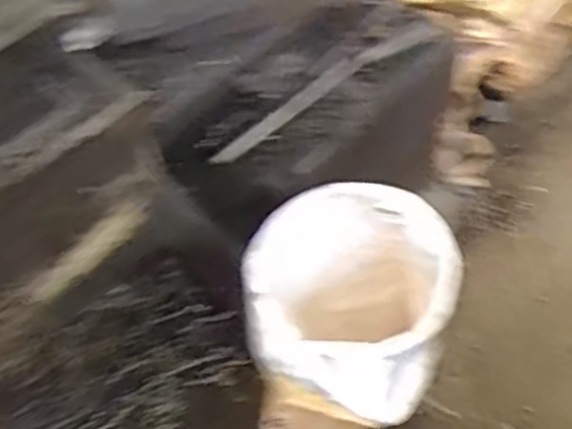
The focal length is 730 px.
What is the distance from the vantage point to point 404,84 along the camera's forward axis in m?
1.341

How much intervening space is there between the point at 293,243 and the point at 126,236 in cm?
28.7

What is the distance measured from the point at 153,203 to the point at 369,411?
0.431 m

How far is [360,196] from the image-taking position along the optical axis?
118.1 centimetres

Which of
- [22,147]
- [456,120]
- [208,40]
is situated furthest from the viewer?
[456,120]

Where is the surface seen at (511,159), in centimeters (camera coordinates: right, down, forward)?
(56.9, -13.9, 179.0)

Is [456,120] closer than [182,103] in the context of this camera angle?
No

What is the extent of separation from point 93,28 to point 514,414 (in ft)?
3.485

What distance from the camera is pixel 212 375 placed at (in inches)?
62.55

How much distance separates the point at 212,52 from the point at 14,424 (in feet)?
2.770

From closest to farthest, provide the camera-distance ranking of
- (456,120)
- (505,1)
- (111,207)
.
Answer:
(111,207) < (505,1) < (456,120)

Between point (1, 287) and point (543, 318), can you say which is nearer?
point (1, 287)

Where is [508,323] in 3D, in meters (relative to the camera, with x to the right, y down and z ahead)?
(0.477, 0.235, 1.521)

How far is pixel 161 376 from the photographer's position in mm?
1567

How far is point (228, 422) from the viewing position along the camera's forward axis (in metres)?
1.546

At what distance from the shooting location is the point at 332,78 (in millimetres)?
1279

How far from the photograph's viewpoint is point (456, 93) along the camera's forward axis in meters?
1.638

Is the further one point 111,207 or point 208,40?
point 208,40

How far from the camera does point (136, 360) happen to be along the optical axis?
1565 mm

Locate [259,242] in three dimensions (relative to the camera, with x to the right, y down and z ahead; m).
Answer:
(-0.039, 0.044, 1.160)

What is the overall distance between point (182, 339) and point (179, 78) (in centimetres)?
71.4

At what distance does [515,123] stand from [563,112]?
12.3 centimetres

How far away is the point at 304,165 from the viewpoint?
1.213 m
